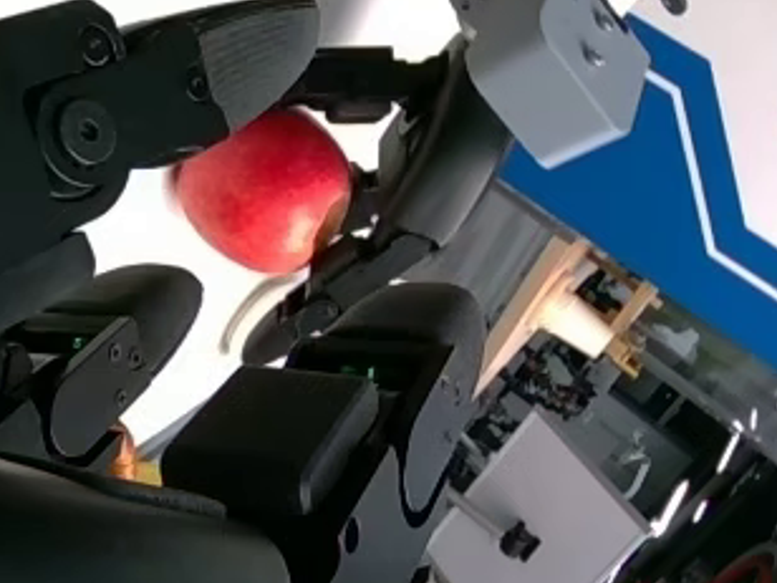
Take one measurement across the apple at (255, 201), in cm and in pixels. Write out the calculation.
Actual size ≈ 7.4 cm
Opposite edges: (211, 246), (327, 130)
Size in the image = √((327 - 211)² + (246 - 130)²) = 164 px
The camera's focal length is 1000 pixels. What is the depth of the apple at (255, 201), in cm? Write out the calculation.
Distance from the camera = focal length × actual size / size in the image = 1000 × 7.4 / 164 = 45.1 cm
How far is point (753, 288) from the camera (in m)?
1.021
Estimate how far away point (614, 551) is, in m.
1.304
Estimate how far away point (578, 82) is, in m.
0.294
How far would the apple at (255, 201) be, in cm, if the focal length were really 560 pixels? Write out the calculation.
Distance from the camera = focal length × actual size / size in the image = 560 × 7.4 / 164 = 25.3 cm
